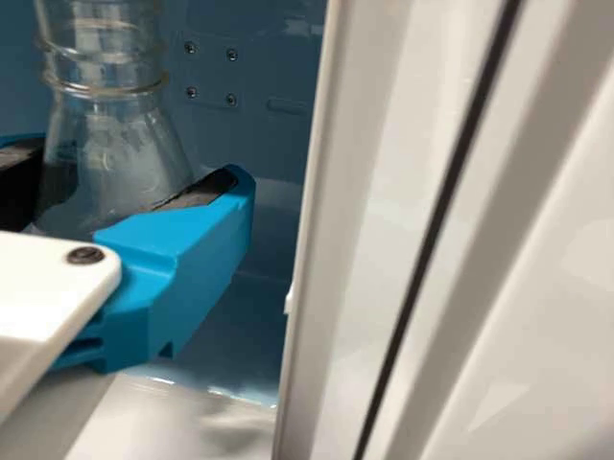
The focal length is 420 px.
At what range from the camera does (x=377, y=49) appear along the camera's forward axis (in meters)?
0.08

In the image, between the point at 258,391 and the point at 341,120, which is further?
the point at 258,391

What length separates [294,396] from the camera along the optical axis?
5.52 inches

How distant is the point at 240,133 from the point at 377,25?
0.817 ft

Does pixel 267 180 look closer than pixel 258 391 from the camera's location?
No

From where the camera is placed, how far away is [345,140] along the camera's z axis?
0.09 m

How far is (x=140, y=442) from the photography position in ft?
0.81

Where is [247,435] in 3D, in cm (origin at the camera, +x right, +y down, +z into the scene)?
(-3.3, 12.4, 25.4)

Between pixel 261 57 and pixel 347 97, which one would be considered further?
pixel 261 57

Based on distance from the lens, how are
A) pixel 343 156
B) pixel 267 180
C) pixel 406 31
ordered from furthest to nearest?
pixel 267 180, pixel 343 156, pixel 406 31

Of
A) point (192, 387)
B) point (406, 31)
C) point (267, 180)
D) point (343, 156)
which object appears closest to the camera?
point (406, 31)

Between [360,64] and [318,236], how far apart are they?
4.2 centimetres

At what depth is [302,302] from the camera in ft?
0.39

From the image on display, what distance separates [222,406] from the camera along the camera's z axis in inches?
10.57

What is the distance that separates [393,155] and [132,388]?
260 mm

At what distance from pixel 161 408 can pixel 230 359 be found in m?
0.05

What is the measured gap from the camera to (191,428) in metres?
0.26

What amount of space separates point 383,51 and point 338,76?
1.2 cm

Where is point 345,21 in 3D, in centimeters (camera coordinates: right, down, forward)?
(0.8, -4.0, 7.9)

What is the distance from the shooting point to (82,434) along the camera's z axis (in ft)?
0.81

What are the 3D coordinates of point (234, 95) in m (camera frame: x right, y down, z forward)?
(-0.049, -0.097, 0.300)

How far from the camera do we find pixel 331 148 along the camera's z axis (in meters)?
0.09

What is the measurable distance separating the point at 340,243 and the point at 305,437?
0.08 meters
